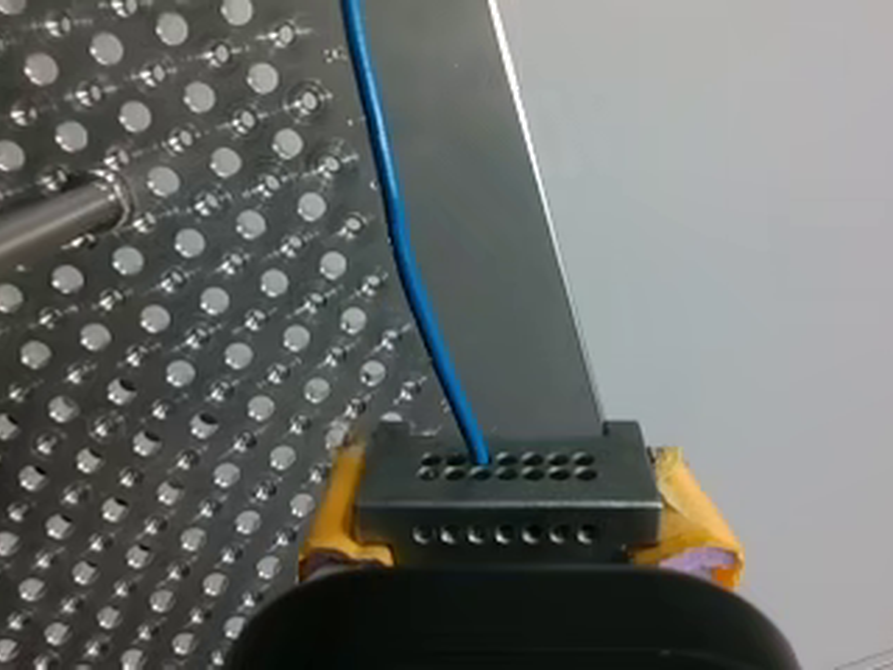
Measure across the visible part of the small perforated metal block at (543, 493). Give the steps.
Physical size: about 4.0 cm
Opposite edges: (358, 495), (656, 492)
Size in pixels = sqrt((656 - 358)^2 + (495 - 492)^2) = 298 px
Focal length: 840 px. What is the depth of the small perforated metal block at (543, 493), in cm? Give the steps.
Distance from the camera = focal length * physical size / size in pixels = 840 * 4.0 / 298 = 11.3 cm
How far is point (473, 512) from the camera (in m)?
0.11
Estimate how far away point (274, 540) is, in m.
0.30
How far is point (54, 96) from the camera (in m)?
0.25
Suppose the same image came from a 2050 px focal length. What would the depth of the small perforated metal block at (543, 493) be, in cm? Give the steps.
Distance from the camera = focal length * physical size / size in pixels = 2050 * 4.0 / 298 = 27.5 cm
